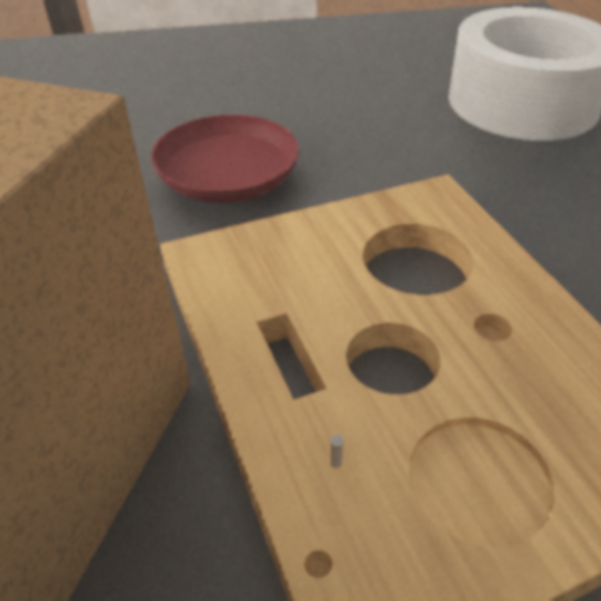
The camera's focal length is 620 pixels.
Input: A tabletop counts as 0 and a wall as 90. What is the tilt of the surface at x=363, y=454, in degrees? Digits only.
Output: 0
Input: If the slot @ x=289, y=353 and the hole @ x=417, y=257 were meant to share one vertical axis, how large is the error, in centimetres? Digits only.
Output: 9
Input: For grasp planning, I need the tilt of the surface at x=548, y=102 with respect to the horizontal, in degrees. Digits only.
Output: 90
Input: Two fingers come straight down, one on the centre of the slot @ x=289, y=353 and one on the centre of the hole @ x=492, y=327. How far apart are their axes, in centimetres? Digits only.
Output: 9
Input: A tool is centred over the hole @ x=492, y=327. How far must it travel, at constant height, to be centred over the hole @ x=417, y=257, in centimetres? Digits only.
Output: 5
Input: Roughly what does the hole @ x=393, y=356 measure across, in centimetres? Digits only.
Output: 4
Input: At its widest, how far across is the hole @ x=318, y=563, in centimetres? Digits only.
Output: 1
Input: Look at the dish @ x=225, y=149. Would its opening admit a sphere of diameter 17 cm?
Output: no
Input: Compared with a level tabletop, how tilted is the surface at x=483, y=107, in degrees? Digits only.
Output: 90
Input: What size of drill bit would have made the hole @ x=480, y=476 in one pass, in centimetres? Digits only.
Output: 5
